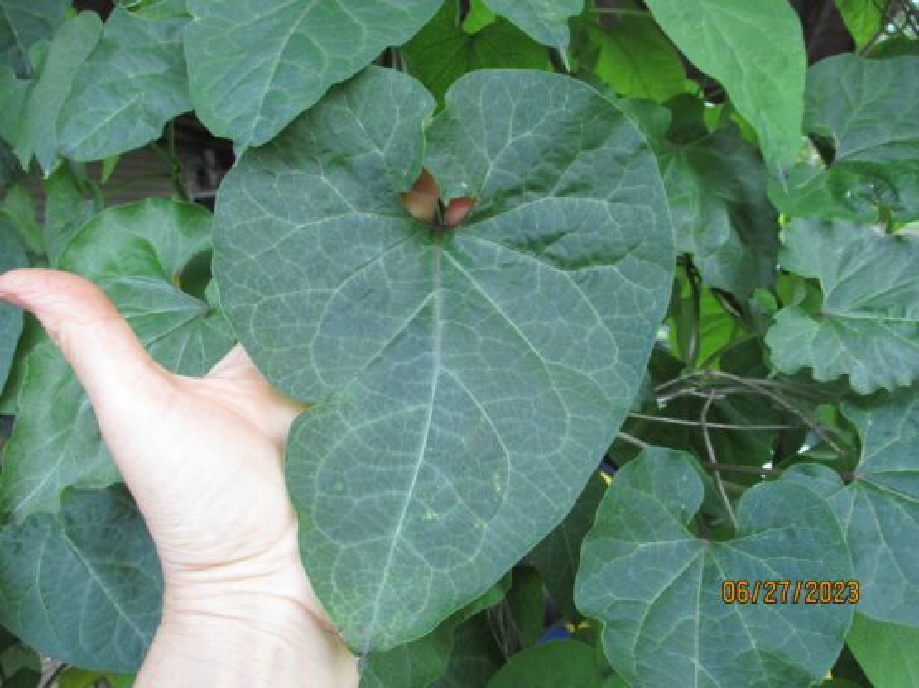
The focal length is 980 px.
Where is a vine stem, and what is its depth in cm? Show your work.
Pixel: (765, 394)
Edges: (676, 377), (842, 450)
Apparent span = sqrt((842 - 676)^2 + (450 - 377)^2) = 181 px
True span: about 7.6 cm
Depth = focal length * true span / apparent span = 980 * 7.6 / 181 = 41.1 cm
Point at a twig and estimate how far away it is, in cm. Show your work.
Pixel: (712, 425)
Edges: (630, 415), (798, 429)
Apparent span = sqrt((798 - 630)^2 + (429 - 415)^2) = 169 px
True span: about 7.0 cm
Depth = focal length * true span / apparent span = 980 * 7.0 / 169 = 40.6 cm
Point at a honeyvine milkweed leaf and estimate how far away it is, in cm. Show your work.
Pixel: (442, 326)
Edges: (388, 644), (487, 73)
Apparent span = sqrt((487 - 388)^2 + (644 - 73)^2) = 580 px
True span: about 17.8 cm
Depth = focal length * true span / apparent span = 980 * 17.8 / 580 = 30.1 cm
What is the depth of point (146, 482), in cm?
31.9
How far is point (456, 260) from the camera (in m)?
0.316
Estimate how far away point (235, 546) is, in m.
0.323
